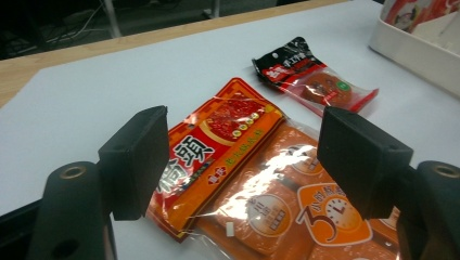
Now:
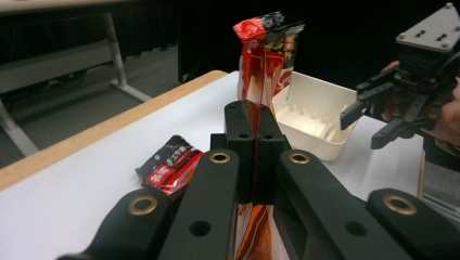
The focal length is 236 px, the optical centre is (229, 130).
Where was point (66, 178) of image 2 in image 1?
[181, 53]
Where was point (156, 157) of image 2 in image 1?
[274, 55]
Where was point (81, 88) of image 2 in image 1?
[176, 12]
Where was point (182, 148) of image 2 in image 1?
[302, 55]
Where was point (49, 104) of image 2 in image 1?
[147, 21]
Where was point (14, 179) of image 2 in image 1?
[135, 44]
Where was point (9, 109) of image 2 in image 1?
[116, 19]
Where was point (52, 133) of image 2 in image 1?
hidden
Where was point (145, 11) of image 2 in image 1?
out of view
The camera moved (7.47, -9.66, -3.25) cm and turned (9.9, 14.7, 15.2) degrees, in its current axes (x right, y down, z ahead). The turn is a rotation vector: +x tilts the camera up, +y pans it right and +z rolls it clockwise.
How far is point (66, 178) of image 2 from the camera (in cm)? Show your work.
Same point in image 1: (181, 53)
Lens distortion: small
With the camera's turn undone = (181, 53) rotated by (-9.9, -14.7, -15.2) degrees = (102, 115)
Parallax in y = 115 − 178 = -63 px
Pixels from centre = 115 − 130 = -15 px
Depth = (focal length × move down − pixels from centre × move ahead) / parallax = (236 × (-9.66) − (-15) × (-3.25)) / (-63) = (-2279.76 − 48.75) / (-63) = -2328.51 / (-63) = 37.0 cm
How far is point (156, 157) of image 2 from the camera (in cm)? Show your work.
Same point in image 1: (274, 55)
Lens distortion: small
With the camera's turn undone = (274, 55) rotated by (-9.9, -14.7, -15.2) degrees = (198, 97)
Parallax in y = 97 − 157 = -60 px
Pixels from centre = 97 − 130 = -33 px
Depth = (focal length × move down − pixels from centre × move ahead) / parallax = (236 × (-9.66) − (-33) × (-3.25)) / (-60) = (-2279.76 − 107.25) / (-60) = -2387.01 / (-60) = 39.8 cm
